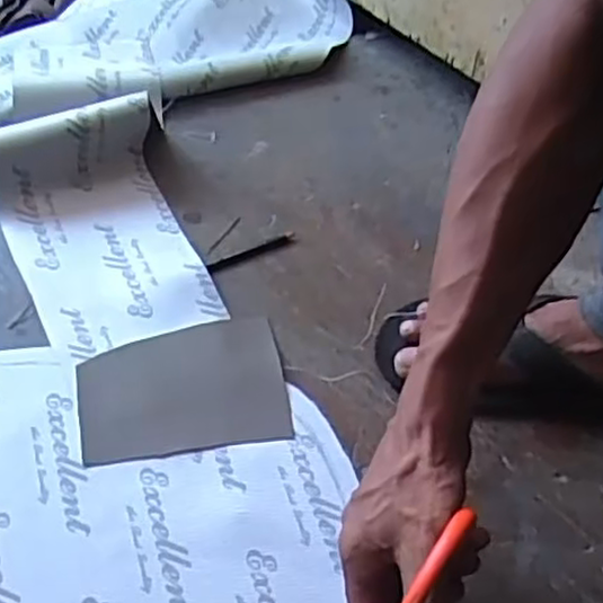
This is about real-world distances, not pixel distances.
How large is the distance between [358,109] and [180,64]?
0.636ft

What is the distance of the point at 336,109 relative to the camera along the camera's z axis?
0.84m

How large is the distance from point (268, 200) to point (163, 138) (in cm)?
11.8

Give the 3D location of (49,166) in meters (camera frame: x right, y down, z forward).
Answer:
(-0.226, -0.121, 0.707)

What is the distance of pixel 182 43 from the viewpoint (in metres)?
0.88

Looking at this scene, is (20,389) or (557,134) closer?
(557,134)

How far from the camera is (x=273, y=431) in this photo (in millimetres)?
583

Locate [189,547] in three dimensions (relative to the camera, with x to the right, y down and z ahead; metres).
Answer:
(-0.075, 0.165, 0.524)

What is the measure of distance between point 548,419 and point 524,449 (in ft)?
0.11

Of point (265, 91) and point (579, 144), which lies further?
point (265, 91)

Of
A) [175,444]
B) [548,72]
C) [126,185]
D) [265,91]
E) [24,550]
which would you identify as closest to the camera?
[548,72]

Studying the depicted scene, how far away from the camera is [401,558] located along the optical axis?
423mm

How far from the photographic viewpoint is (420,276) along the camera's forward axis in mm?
694

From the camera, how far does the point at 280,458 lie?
0.57 m

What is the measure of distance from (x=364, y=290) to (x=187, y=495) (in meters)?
0.24

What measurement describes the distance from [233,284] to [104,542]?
24.3 centimetres

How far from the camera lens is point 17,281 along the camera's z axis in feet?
2.15

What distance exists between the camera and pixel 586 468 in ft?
1.93

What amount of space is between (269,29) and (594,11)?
22.99 inches

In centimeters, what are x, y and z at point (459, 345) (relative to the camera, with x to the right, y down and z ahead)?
(8.5, 2.4, 42.9)

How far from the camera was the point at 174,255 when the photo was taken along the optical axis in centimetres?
68.0

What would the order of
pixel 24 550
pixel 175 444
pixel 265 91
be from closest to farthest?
1. pixel 24 550
2. pixel 175 444
3. pixel 265 91
